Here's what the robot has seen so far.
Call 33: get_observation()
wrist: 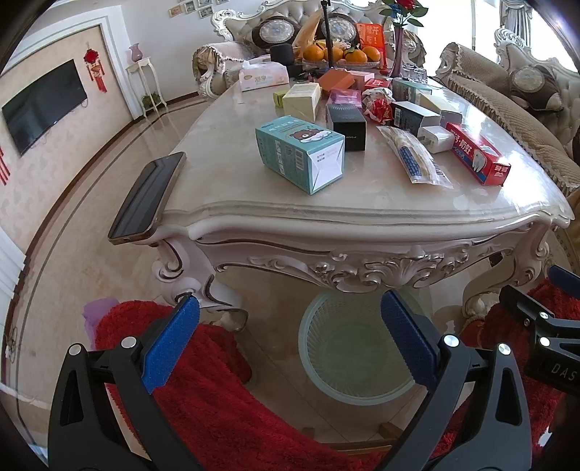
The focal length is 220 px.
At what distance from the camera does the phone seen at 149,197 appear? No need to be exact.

23 cm

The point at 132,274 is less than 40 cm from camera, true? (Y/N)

N

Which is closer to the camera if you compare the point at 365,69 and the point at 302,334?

the point at 302,334

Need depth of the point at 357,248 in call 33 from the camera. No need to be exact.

26 cm

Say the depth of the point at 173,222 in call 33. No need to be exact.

22 cm

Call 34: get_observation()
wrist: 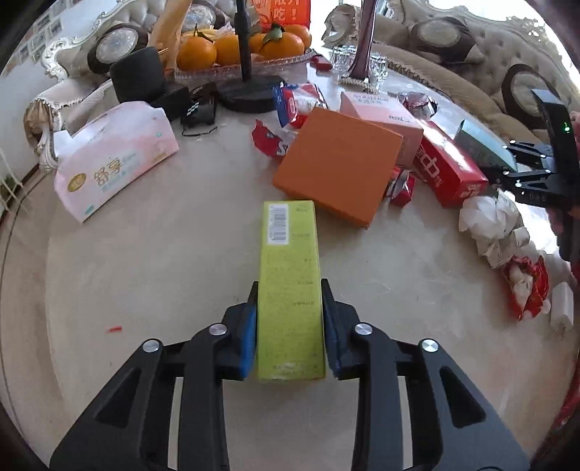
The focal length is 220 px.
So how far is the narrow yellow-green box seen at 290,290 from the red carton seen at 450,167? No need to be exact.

16 cm

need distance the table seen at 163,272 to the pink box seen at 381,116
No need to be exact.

20 cm

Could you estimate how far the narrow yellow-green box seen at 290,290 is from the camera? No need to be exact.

10 cm

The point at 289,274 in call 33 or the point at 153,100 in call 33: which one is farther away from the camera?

the point at 153,100 in call 33

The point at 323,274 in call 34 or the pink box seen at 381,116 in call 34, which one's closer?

the point at 323,274 in call 34

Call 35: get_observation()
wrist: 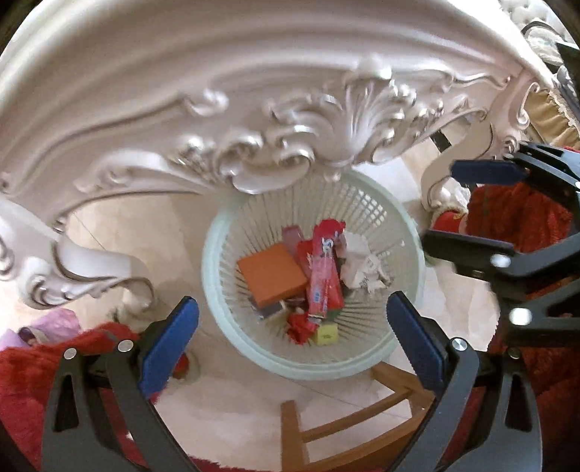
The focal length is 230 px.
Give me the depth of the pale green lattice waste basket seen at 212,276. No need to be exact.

22 cm

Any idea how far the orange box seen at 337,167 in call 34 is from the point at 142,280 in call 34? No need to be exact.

15 cm

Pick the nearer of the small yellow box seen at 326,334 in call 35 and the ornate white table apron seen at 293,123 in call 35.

the ornate white table apron

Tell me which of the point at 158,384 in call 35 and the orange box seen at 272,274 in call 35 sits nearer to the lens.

the point at 158,384 in call 35

